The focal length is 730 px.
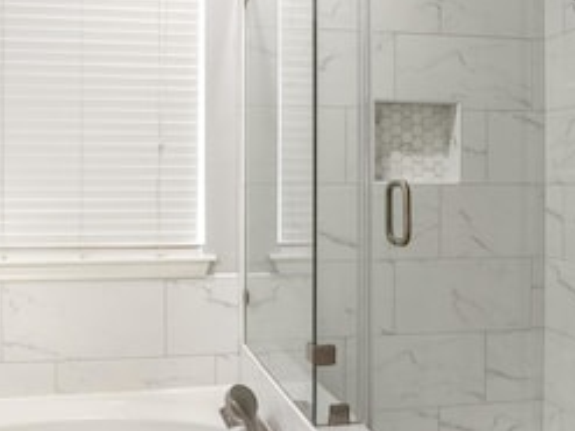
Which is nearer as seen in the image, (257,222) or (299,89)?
(299,89)

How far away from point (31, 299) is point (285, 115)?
3.83 ft

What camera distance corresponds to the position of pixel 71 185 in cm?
264

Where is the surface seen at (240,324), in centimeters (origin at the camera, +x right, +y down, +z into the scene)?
(-19, 42, 280)

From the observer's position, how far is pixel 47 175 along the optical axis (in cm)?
262

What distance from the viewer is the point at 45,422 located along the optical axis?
242cm

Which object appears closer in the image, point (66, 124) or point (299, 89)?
point (299, 89)

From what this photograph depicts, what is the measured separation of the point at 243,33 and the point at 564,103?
116 centimetres

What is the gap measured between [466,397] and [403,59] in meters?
1.08

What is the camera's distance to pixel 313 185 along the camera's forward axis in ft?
6.50

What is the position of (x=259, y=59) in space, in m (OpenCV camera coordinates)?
(-0.10, -0.54, 2.49)

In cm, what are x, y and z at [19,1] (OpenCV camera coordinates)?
(-98, -78, 257)

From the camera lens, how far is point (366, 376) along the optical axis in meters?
2.08

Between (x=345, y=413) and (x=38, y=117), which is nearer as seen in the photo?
(x=345, y=413)

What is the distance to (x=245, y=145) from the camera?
2701 mm

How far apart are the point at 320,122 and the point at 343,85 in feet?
0.38

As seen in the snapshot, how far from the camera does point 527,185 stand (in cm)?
227

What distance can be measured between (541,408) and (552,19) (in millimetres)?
1211

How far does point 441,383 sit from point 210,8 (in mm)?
1553

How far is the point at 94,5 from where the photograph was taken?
8.64 feet

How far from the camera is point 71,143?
8.63 feet
